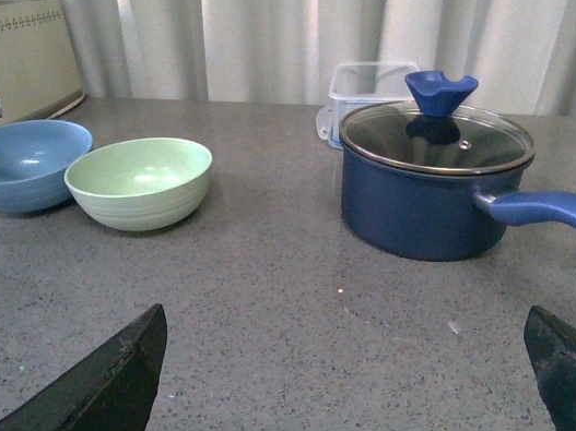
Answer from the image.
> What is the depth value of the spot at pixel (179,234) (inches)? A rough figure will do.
16
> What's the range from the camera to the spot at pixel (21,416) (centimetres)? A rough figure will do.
7
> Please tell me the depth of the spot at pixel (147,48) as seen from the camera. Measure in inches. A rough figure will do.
30
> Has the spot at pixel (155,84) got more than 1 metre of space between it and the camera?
no
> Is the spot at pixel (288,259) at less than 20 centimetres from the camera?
no
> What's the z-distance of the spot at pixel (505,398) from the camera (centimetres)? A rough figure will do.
25
